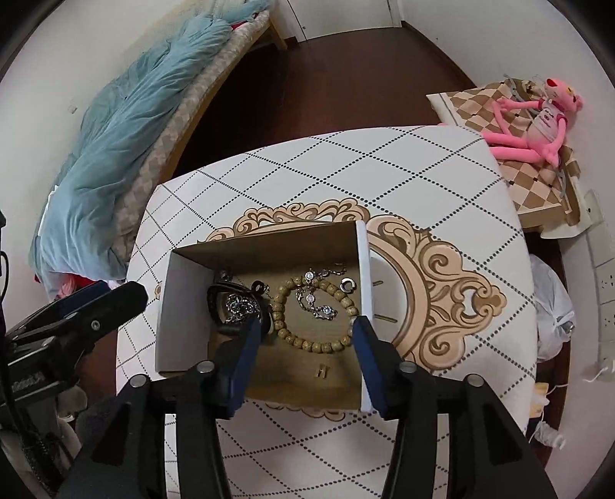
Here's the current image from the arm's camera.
Q1. Which is the closer of the two, the surface at (306, 70) or the surface at (426, 251)?
A1. The nearer one is the surface at (426, 251).

Q2. What distance separates the surface at (291, 60) from the camera? (Unit: mm)
A2. Its depth is about 1305mm.

Q3. Can you see the table? (yes/no)
A3. Yes

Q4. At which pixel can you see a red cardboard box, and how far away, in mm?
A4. I can't answer that: there isn't a red cardboard box in the photo.

